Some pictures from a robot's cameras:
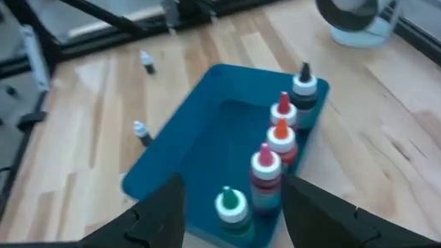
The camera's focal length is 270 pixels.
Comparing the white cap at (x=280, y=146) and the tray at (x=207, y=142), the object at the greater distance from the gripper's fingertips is the tray.
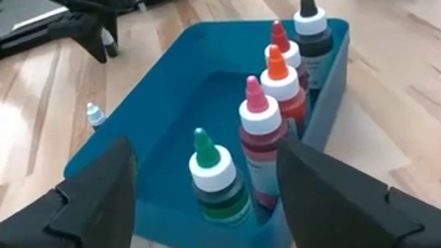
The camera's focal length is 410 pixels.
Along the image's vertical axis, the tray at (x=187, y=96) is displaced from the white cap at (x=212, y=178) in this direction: up.
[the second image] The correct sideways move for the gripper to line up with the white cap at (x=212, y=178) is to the right.
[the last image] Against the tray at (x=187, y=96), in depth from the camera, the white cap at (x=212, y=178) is closer.
